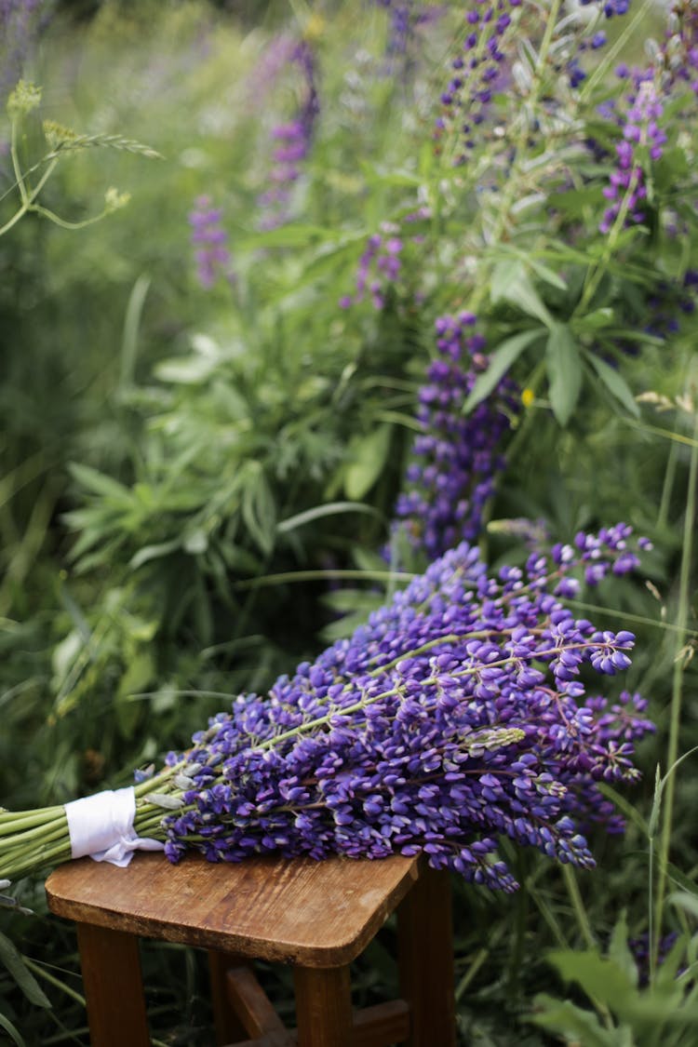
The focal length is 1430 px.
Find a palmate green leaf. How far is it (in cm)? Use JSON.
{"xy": [563, 371], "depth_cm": 136.3}
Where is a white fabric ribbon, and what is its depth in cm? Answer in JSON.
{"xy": [106, 827], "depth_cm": 111.1}
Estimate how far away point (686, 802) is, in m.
1.607
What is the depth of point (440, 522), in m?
1.527
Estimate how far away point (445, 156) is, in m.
1.461
